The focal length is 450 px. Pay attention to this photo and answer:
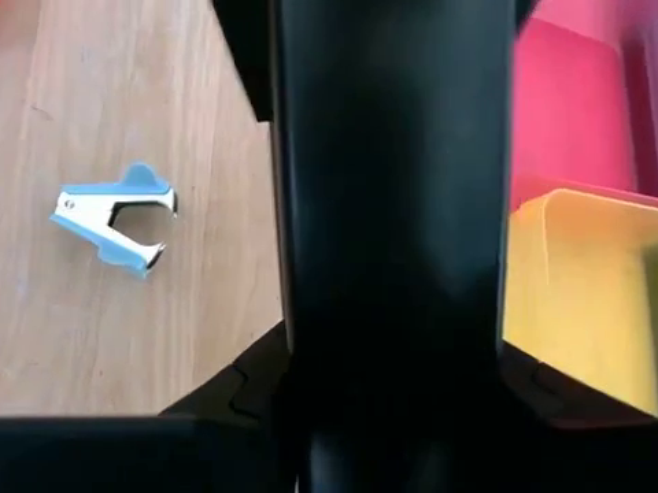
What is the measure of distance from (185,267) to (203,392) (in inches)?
6.94

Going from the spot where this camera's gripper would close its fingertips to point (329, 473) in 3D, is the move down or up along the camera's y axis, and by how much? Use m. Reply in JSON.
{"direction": "down", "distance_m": 0.018}

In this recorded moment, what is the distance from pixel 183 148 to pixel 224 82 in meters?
0.048

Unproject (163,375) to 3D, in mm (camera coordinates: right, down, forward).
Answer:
(-82, 64, 218)

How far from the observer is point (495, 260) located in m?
0.064

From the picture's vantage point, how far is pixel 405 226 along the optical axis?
63mm

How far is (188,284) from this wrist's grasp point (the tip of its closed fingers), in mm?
146

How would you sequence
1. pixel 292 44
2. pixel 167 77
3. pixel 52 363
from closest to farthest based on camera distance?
pixel 292 44, pixel 52 363, pixel 167 77

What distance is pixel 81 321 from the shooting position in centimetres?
20.9

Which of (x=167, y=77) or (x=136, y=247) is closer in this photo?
(x=136, y=247)

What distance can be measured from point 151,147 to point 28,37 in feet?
0.263

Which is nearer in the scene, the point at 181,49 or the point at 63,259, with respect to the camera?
the point at 63,259

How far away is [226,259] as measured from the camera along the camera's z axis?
24.0cm

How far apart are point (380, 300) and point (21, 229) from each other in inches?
8.22

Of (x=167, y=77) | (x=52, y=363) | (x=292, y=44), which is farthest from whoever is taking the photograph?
(x=167, y=77)

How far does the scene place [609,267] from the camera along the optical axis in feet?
1.133

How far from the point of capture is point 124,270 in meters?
0.220

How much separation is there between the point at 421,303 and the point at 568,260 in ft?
1.027

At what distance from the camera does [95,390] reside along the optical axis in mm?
206

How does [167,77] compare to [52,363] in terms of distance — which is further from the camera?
[167,77]

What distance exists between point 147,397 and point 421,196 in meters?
0.200

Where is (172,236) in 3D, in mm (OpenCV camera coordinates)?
(-82, -5, 232)

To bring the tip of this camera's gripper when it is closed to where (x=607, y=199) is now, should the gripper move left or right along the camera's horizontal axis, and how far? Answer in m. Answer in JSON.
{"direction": "right", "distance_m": 0.156}

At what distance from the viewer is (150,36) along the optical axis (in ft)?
0.807

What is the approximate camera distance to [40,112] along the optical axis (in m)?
0.218

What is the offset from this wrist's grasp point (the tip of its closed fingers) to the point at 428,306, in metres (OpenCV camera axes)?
(0.006, -0.010, -0.044)

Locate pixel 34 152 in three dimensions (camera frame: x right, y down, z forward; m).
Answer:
(-0.144, -0.046, 0.214)
